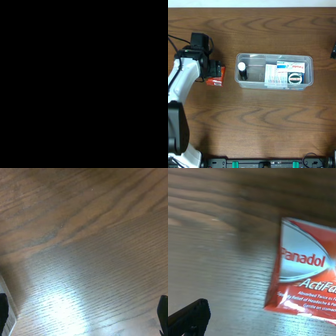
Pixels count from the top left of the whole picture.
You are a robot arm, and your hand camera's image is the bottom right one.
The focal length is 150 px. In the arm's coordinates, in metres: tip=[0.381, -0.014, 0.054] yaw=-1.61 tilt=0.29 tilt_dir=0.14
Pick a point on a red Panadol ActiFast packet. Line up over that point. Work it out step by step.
Red Panadol ActiFast packet: at (317, 277)
Going straight down, the gripper lands at: (273, 281)
Offset right in the picture ≈ 0.036 m
Offset up in the picture ≈ 0.009 m
Picture right, in the arm's axes = (cos(yaw), sin(yaw)) = (cos(-1.61), sin(-1.61)) = (-0.039, -0.999)
Picture up, in the arm's axes = (-sin(yaw), cos(yaw)) = (0.999, -0.039)
Move = offset right × picture right + offset up × picture up = 0.036 × (-0.039, -0.999) + 0.009 × (0.999, -0.039) = (0.008, -0.036) m
New position = tip + move = (0.381, -0.014) + (0.008, -0.036) = (0.389, -0.050) m
Length of the move = √(0.008² + (-0.036)²) = 0.037 m
Lined up to begin with (within 0.02 m)? 0.037 ≥ 0.02, so no
